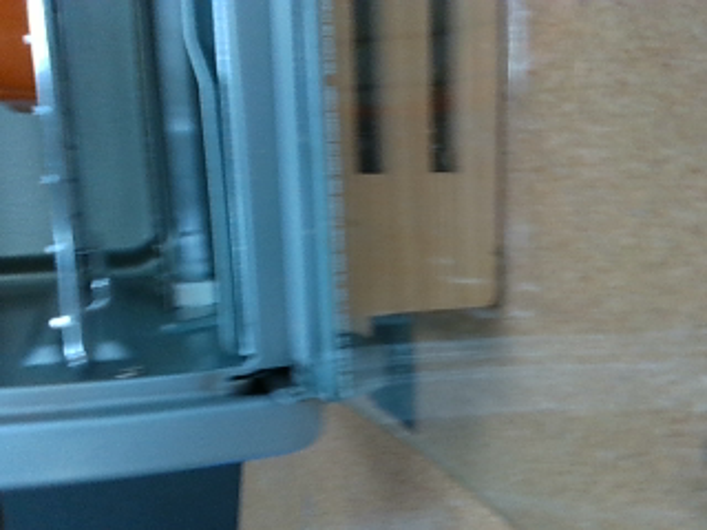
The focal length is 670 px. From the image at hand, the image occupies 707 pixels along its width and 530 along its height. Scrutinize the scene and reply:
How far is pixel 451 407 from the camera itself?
0.267 meters

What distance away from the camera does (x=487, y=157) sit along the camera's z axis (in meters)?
0.213

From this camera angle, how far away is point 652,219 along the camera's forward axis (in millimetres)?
161

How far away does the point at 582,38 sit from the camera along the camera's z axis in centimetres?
17.7

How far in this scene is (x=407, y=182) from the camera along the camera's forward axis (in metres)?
0.206

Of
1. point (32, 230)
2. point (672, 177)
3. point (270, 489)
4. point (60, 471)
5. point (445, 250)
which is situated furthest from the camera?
point (270, 489)

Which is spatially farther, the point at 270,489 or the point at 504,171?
the point at 270,489

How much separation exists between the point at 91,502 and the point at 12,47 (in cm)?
61.0

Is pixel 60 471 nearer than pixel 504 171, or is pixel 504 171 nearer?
pixel 60 471

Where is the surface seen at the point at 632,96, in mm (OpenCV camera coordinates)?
(64, -40, 162)

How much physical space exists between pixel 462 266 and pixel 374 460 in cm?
17.5

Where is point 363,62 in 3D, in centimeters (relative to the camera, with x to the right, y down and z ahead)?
(0.0, -5.8, 19.6)

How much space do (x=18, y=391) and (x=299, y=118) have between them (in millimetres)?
105

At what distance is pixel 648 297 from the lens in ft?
0.539

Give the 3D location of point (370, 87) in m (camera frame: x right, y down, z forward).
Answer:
(0.001, -0.052, 0.197)

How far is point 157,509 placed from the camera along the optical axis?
2.345ft

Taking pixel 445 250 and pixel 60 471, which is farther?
pixel 445 250

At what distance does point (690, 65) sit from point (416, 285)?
98mm

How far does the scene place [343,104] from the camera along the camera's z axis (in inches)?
7.65

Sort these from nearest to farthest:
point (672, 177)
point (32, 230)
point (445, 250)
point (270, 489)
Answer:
point (672, 177)
point (445, 250)
point (32, 230)
point (270, 489)

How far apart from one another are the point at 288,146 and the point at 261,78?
2.1 cm

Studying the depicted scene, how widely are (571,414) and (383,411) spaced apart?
0.152 metres

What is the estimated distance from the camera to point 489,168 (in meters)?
0.214
